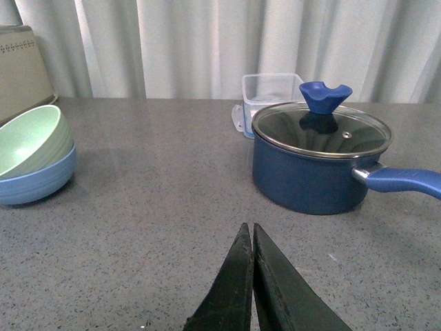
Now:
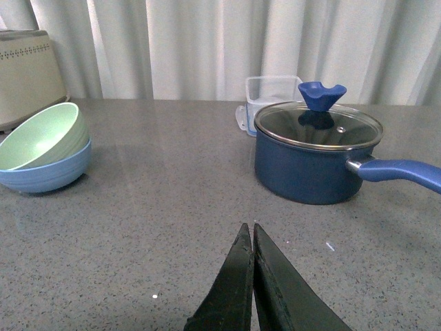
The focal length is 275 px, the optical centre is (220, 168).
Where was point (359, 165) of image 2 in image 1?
[366, 174]
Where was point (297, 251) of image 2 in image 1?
[300, 269]
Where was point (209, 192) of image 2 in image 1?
[203, 201]
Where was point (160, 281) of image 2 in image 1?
[149, 307]
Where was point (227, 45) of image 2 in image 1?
[223, 41]
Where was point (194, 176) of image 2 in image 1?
[188, 184]
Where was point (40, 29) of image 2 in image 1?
[24, 25]
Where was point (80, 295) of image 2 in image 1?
[58, 326]
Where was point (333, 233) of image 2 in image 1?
[339, 248]
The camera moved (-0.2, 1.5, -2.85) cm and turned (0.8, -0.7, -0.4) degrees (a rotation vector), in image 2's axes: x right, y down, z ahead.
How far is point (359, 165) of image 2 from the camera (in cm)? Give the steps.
Match in image 1: (366, 174)
Lens distortion: small
With the camera's turn undone = (366, 174) rotated by (-0.8, 0.7, 0.4) degrees = (370, 179)
Parallax in y = 179 − 165 = 14 px
Pixels from centre = 179 − 168 = 11 px
Depth = (focal length × move down − pixels from centre × move ahead) ÷ parallax = (275 × 1.5 − 11 × (-2.85)) ÷ 14 = (412.5 − (-31.35)) ÷ 14 = 443.85 ÷ 14 = 31.7 cm
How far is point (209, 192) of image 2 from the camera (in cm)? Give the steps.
Match in image 1: (203, 201)
Lens distortion: small
With the camera's turn undone = (203, 201) rotated by (-0.8, 0.7, 0.4) degrees = (206, 205)
Parallax in y = 205 − 192 = 13 px
Pixels from centre = 205 − 168 = 37 px
Depth = (focal length × move down − pixels from centre × move ahead) ÷ parallax = (275 × 1.5 − 37 × (-2.85)) ÷ 13 = (412.5 − (-105.45)) ÷ 13 = 517.95 ÷ 13 = 39.8 cm
